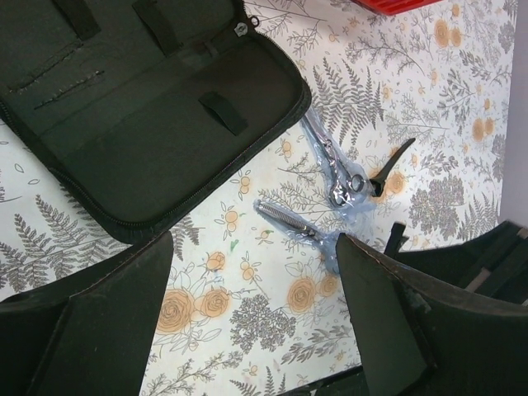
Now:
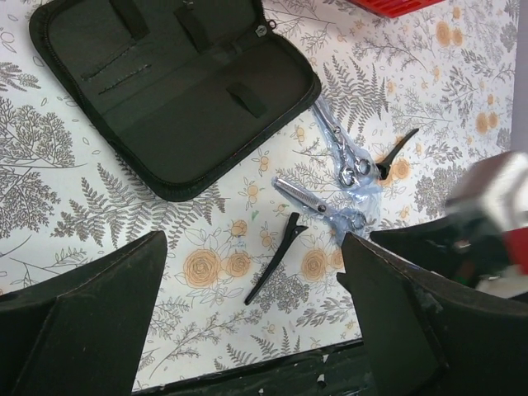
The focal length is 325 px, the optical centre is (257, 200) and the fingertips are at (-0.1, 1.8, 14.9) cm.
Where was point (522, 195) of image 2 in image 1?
out of view
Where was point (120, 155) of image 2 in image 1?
[64, 185]
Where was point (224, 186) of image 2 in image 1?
[198, 214]
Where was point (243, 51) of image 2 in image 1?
[220, 54]
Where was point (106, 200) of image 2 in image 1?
[48, 240]
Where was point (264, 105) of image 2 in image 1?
[245, 119]
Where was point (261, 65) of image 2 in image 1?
[241, 71]
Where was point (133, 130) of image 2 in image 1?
[81, 154]
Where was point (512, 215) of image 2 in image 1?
out of view
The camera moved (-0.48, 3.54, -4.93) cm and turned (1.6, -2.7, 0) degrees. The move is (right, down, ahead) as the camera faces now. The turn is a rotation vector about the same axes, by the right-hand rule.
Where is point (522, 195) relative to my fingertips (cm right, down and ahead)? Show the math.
Same point in image 1: out of view, so can't triangulate
Estimated depth ≈ 14.2 cm
Right of the camera ≈ 11.8 cm
Down from the camera ≈ -0.2 cm
From the fingertips = (right, down, depth) − fingertips = (11.8, -0.2, 14.2) − (-0.1, 1.8, 14.9) = (11.9, -2.0, -0.7) cm
Between the fingers? no
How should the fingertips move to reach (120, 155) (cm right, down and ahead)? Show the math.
Same point in image 1: (64, 185)
Lens distortion: small
Without the rotation = (64, 185) rotated by (-1.6, 2.7, 0) degrees = (84, 194)
Parallax in y = 194 − 155 = 39 px
Pixels from centre = 194 − 200 = -6 px
Depth = (focal length × move down − pixels from centre × move ahead) ÷ parallax = (325 × 3.54 − (-6) × (-4.93)) ÷ 39 = (1150.5 − 29.58) ÷ 39 = 1120.92 ÷ 39 = 28.7 cm
Right of the camera = (x − centre x) × depth ÷ focal length = (120 − 257) × 28.7 ÷ 325 = -12.1 cm
Down from the camera = (y − centre y) × depth ÷ focal length = (155 − 200) × 28.7 ÷ 325 = -4.0 cm
From the fingertips = (right, down, depth) − fingertips = (-12.1, -4.0, 28.7) − (-0.1, 1.8, 14.9) = (-12.0, -5.8, 13.8) cm
Between the fingers? no
